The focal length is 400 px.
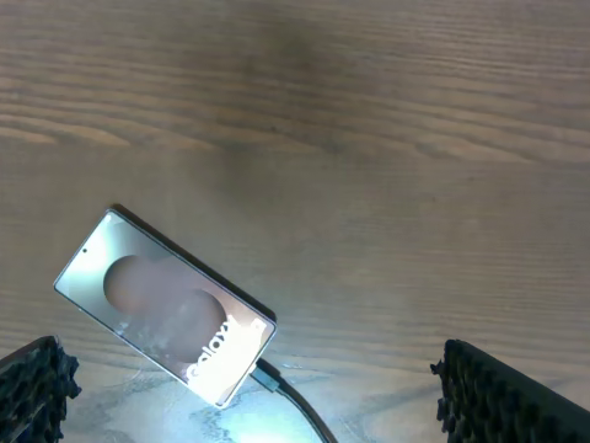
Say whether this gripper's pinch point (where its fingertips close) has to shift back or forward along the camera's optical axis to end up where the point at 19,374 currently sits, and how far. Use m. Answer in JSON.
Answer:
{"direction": "back", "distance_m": 0.019}

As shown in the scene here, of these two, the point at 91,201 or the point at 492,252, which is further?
the point at 492,252

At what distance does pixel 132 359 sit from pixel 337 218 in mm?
199

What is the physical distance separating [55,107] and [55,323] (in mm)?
176

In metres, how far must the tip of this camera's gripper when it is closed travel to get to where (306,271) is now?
0.232

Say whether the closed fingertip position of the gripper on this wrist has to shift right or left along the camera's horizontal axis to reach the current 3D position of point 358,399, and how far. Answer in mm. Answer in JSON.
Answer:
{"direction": "right", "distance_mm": 58}

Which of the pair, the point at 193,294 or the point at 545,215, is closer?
the point at 193,294

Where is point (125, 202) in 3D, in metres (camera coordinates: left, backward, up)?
(0.138, -0.316, 0.016)

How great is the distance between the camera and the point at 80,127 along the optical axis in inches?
12.52

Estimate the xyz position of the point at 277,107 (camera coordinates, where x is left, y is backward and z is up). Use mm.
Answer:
(16, -340, 97)

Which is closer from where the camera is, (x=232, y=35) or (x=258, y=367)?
(x=258, y=367)

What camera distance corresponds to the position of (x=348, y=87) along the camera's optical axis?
0.349 meters

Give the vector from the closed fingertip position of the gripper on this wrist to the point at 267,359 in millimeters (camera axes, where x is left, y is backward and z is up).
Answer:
(14, -220, -76)

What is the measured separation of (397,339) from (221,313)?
0.468 feet

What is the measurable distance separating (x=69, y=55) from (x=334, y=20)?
23.2cm

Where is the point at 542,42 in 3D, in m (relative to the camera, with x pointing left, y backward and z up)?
(-0.222, -0.375, 0.161)

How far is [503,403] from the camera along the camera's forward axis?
80 millimetres

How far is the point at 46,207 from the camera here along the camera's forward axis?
308 mm

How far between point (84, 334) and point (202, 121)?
0.643 feet

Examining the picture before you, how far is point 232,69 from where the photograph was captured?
0.339 meters

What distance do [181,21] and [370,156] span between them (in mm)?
201

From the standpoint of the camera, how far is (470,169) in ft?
1.157

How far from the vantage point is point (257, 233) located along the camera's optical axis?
325 mm

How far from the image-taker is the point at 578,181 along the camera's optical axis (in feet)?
1.189

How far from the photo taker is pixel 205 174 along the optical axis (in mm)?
326
